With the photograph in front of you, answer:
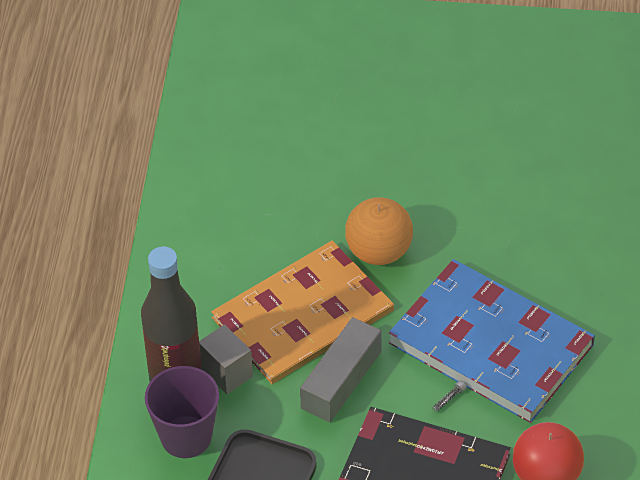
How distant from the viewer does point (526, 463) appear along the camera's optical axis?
2.598 m

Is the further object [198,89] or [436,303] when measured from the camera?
[198,89]

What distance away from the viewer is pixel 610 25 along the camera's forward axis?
308.2cm

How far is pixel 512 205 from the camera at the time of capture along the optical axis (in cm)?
289.7

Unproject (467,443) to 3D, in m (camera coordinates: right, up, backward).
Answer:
(0.162, -0.223, -2.665)

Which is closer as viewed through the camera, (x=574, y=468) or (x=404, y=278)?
(x=574, y=468)

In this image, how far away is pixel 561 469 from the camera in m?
2.590

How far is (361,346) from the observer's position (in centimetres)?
271.7

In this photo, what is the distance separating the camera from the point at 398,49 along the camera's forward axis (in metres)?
3.063

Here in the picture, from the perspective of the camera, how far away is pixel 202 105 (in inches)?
118.48

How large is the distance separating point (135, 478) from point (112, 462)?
34mm

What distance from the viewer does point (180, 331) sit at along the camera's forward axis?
2617 millimetres

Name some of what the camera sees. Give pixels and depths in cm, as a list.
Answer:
- cup (183, 409): 270.1 cm
- block (226, 359): 269.9 cm

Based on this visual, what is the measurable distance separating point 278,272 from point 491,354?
27.4 cm

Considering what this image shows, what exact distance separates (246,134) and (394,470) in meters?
0.534

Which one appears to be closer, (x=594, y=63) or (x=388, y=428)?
(x=388, y=428)

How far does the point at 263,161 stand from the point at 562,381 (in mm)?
478

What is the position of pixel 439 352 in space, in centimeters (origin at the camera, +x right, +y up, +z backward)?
(13.5, -12.7, -273.7)
